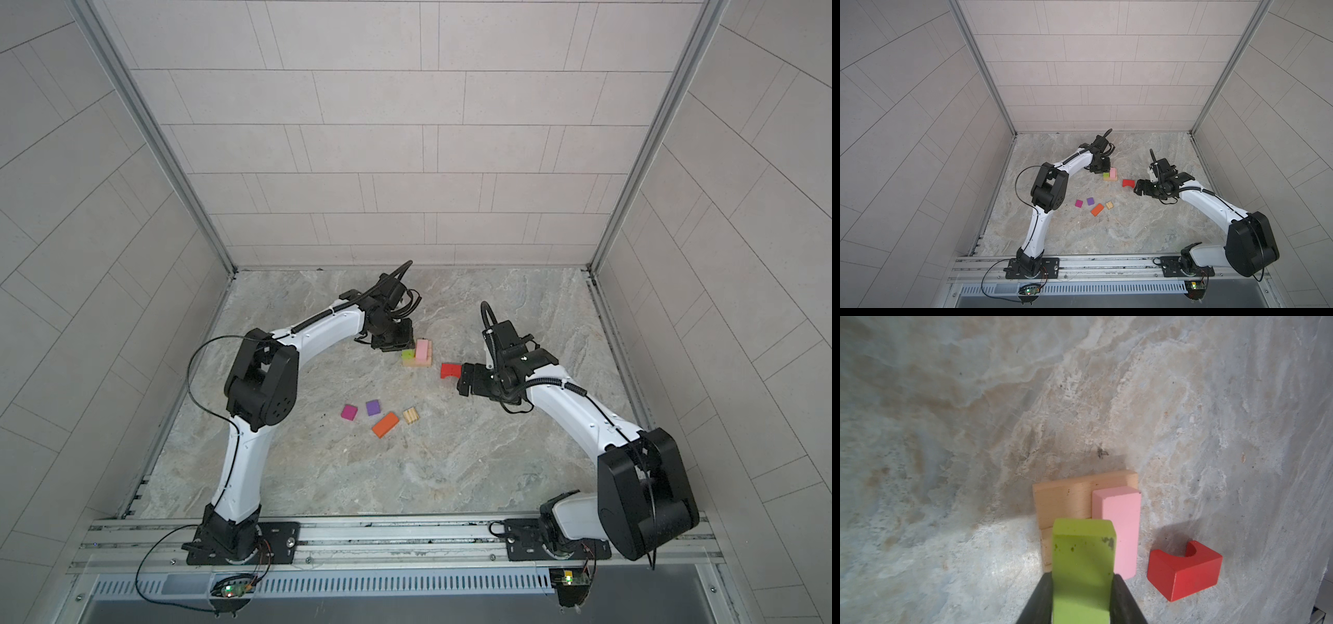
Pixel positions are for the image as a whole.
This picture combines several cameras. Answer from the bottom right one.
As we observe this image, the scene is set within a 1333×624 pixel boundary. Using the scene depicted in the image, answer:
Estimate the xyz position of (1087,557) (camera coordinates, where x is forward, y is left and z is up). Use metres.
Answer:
(0.081, 0.000, -0.038)

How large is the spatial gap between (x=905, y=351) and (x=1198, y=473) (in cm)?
22.4

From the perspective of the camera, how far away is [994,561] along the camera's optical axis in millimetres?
115

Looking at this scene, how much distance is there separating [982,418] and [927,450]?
32mm

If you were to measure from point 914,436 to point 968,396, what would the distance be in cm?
3.3

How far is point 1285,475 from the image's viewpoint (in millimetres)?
248

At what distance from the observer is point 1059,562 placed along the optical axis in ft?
0.266

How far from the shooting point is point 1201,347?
154 millimetres

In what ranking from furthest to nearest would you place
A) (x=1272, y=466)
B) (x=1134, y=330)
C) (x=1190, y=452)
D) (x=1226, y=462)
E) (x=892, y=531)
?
(x=1272, y=466) > (x=1226, y=462) > (x=1190, y=452) > (x=1134, y=330) > (x=892, y=531)

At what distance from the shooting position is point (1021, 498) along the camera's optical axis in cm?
11.6

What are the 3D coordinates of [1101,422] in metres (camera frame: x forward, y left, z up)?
(0.130, -0.010, 0.031)

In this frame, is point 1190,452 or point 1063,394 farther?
point 1190,452

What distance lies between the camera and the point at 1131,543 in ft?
0.403

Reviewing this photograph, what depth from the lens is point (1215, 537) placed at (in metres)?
0.212

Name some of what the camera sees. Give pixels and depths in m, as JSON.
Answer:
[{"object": "tower", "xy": [1063, 499], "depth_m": 0.113}]

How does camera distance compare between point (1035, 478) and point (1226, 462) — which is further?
point (1226, 462)

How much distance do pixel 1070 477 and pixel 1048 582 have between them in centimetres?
6.5

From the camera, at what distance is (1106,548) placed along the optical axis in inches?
3.19
